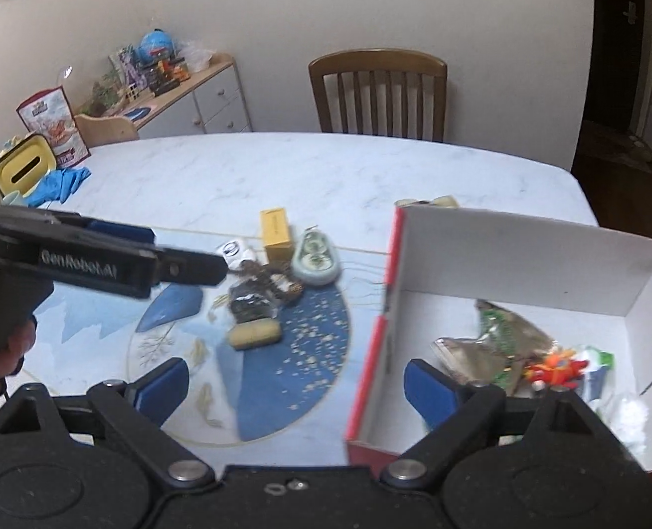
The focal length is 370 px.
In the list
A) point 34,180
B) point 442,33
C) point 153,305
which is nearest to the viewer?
point 153,305

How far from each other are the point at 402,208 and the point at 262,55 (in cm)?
119.7

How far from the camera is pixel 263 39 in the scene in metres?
1.17

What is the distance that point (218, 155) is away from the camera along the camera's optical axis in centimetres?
68.3

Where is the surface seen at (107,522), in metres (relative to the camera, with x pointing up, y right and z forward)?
(-0.037, -0.030, 0.036)

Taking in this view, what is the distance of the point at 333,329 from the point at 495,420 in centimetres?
29.3

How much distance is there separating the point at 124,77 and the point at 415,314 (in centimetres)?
128.6

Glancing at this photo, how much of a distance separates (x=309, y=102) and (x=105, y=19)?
2.820 ft

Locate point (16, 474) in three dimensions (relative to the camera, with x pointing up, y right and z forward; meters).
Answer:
(-0.036, -0.052, 0.039)

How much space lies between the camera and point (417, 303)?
0.38m

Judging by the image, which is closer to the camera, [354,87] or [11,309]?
[11,309]

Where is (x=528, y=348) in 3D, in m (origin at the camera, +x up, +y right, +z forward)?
(-0.070, 0.175, 0.279)

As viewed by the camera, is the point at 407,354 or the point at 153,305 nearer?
the point at 407,354

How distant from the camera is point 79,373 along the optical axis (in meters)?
0.35

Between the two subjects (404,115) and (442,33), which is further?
(404,115)

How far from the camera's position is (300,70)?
1.23 metres

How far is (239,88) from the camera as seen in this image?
1313mm

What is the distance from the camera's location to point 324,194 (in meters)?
0.54

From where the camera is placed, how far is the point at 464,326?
1.143 ft

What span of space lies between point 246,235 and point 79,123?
31.23 inches

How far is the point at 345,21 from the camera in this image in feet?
3.48

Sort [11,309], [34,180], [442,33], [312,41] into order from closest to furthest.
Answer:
[11,309]
[34,180]
[442,33]
[312,41]

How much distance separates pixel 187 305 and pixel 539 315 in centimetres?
39.5
